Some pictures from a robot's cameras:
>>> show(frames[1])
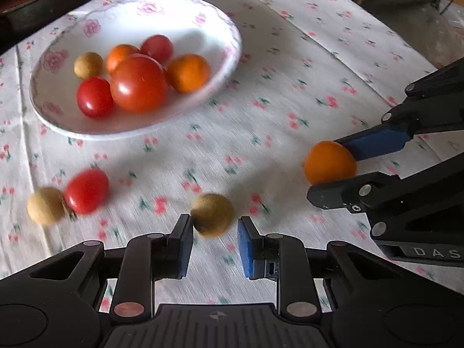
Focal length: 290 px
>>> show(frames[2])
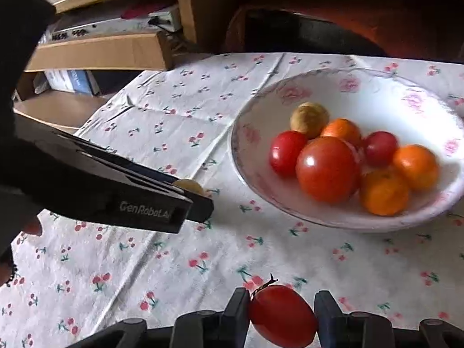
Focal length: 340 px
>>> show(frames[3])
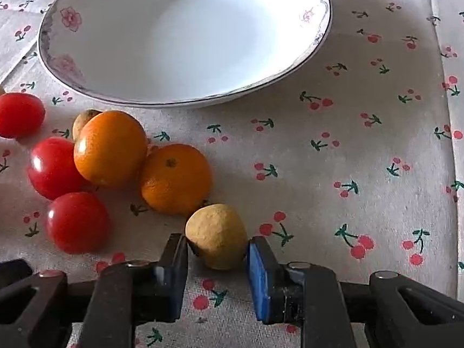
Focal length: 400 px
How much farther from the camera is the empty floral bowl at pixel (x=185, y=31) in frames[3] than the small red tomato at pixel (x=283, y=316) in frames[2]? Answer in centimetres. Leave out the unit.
13.2
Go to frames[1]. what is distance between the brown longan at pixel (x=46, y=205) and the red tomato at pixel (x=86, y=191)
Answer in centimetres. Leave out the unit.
3.0
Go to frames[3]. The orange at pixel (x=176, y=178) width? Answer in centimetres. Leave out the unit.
3.2
